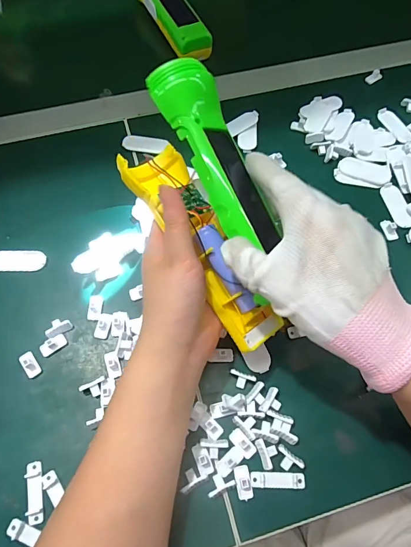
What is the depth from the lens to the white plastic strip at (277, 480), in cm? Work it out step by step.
Edges: (250, 479), (305, 481)
Actual size across the view ≈ 3.7 cm
Size in pixels = √((305 − 250)² + (481 − 479)²) = 55 px
Focal length ≈ 360 px
Depth = focal length × actual size ÷ size in pixels = 360 × 3.7 ÷ 55 = 24.2 cm
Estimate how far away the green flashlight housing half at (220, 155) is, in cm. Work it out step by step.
Edges: (166, 62), (270, 252)
Actual size across the view ≈ 14.0 cm
Size in pixels = √((270 − 166)² + (252 − 62)²) = 217 px
Depth = focal length × actual size ÷ size in pixels = 360 × 14.0 ÷ 217 = 23.2 cm
